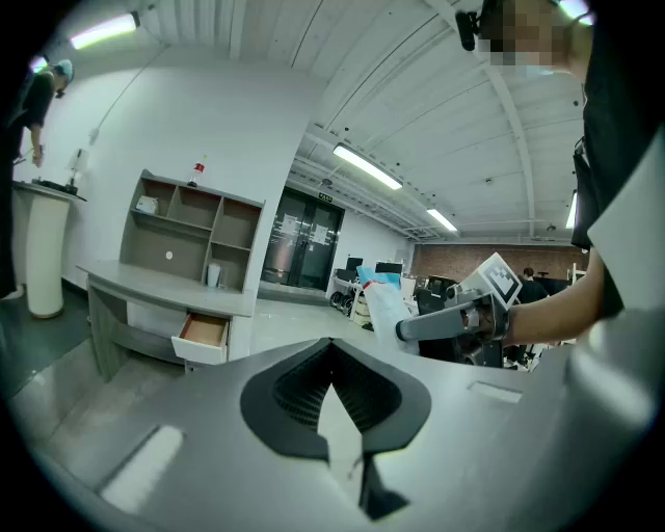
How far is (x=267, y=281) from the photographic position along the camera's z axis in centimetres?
365.4

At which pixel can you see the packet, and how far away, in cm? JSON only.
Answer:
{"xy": [382, 310], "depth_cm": 18.5}

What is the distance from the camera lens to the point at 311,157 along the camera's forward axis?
2684mm

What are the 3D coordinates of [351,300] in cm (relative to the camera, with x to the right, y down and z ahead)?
(45.2, 89.3, 359.5)

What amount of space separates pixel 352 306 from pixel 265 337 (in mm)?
2042

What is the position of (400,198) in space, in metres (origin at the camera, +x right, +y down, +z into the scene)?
(1.642, -1.540, 3.460)

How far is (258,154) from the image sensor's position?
96.2 cm

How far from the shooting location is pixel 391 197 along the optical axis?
351.9 cm

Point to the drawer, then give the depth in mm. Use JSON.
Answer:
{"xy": [205, 331], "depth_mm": 570}

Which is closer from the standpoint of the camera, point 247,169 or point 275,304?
point 247,169

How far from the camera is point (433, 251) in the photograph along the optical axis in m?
5.036

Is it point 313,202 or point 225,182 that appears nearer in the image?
point 225,182

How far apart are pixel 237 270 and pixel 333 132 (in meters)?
2.370

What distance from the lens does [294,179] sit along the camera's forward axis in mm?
3377

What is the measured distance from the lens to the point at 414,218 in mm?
4177

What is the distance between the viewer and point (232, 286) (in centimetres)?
96.4

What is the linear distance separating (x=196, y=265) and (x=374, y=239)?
15.401 feet

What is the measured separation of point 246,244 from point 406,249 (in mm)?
5655

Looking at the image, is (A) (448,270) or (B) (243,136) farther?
(A) (448,270)
